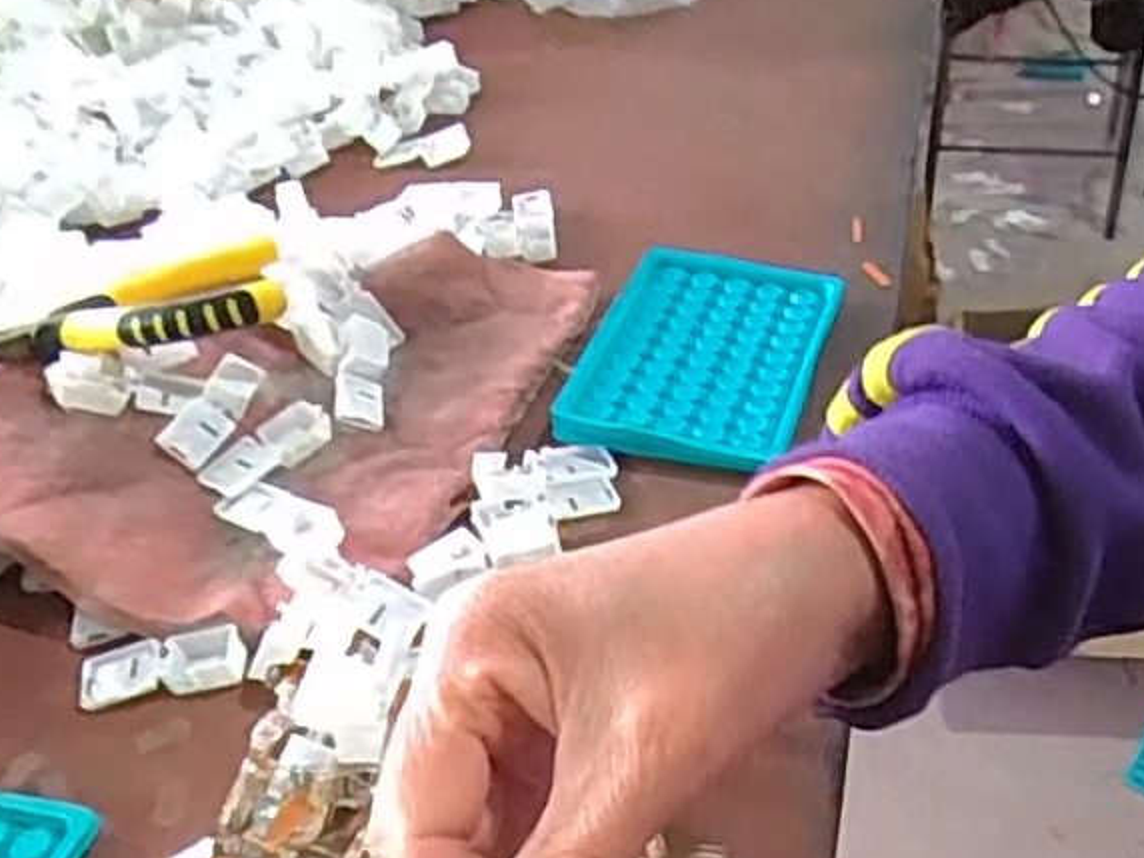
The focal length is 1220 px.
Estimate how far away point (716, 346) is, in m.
0.529
